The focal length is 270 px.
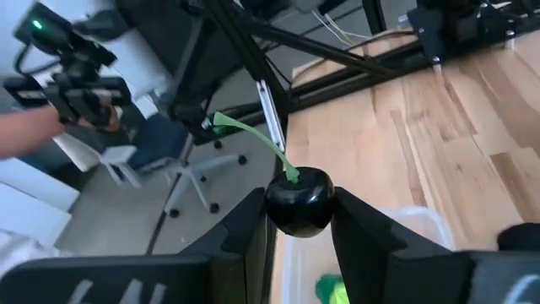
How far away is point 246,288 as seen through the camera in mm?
64

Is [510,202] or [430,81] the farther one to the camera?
[430,81]

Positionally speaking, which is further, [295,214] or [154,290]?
[295,214]

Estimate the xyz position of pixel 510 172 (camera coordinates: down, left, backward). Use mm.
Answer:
(25, -289, -334)

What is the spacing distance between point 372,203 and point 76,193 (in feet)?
11.483

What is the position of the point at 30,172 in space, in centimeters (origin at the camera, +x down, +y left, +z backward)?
(20.1, 241.6, -267.8)

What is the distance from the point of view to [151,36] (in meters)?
2.436

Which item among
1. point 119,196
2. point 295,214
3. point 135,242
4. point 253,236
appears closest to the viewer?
point 253,236

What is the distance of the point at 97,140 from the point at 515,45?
5.847 ft

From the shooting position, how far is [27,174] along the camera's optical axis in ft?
8.705

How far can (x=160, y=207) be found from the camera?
2.130 m

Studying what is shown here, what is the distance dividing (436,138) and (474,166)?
2.74 inches

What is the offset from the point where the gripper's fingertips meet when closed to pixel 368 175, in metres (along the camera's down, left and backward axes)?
(0.018, -0.136, -0.322)

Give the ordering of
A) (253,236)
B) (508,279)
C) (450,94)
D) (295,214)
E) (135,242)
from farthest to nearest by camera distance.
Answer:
1. (135,242)
2. (450,94)
3. (295,214)
4. (253,236)
5. (508,279)

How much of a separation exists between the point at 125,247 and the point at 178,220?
519 mm

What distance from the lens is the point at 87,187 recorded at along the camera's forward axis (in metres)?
3.087

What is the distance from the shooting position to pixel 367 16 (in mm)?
1456

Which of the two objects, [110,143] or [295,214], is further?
[110,143]

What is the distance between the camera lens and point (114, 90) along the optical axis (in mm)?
469

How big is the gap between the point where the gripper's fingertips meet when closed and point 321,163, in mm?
393

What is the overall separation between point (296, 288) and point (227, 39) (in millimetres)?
422

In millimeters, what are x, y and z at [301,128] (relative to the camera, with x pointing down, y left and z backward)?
(-50, -56, -585)

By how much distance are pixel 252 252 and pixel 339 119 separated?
0.502 metres

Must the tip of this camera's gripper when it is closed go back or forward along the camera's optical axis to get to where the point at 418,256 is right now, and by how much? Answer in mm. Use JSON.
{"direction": "back", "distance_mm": 53}

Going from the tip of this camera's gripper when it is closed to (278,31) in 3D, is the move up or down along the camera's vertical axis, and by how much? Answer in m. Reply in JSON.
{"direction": "up", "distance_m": 0.235}

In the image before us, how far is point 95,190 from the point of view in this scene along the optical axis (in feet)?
9.596

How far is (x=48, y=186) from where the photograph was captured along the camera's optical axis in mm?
2781
